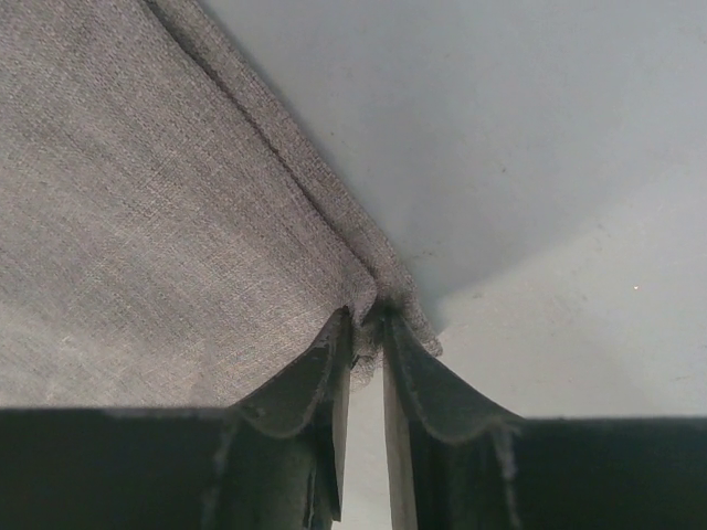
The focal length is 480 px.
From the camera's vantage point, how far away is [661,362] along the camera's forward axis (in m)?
0.133

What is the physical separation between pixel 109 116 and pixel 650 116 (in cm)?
13.6

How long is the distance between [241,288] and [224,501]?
0.426 ft

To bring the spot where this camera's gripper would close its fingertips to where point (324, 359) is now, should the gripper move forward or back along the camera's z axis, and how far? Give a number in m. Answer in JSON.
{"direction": "back", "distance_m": 0.048}

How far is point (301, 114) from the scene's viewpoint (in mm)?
119

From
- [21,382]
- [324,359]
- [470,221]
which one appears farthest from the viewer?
[21,382]

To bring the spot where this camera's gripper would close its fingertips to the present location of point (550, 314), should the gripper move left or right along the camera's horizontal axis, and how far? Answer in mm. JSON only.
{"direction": "right", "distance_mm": 52}

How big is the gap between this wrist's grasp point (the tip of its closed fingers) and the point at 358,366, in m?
0.025

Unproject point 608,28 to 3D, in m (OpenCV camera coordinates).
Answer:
(0.050, -0.046, 0.090)

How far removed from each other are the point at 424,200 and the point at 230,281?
7.3 centimetres

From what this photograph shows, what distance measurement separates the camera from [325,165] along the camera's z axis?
4.89 inches

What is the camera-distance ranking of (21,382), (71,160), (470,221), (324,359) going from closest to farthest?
(324,359) < (470,221) < (71,160) < (21,382)

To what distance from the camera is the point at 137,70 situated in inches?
4.86

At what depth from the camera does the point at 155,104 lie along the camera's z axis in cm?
12.8

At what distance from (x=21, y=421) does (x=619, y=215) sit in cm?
11.9

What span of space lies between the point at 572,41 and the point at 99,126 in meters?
0.124

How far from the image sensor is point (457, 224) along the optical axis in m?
0.125

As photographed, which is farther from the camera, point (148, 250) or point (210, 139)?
point (148, 250)

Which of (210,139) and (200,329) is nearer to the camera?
(210,139)

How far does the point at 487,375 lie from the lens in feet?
0.507

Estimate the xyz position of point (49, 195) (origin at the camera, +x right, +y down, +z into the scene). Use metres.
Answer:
(-0.100, -0.023, 0.159)

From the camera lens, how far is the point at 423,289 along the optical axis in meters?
0.140

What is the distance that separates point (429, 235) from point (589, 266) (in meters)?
0.042

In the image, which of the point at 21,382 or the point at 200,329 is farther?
the point at 21,382

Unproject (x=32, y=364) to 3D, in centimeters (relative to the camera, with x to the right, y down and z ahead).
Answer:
(-15.3, 4.8, 23.1)

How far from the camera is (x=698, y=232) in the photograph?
10.9 cm

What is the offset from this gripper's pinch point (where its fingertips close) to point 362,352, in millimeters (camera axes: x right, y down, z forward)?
(-1, 13, 11)
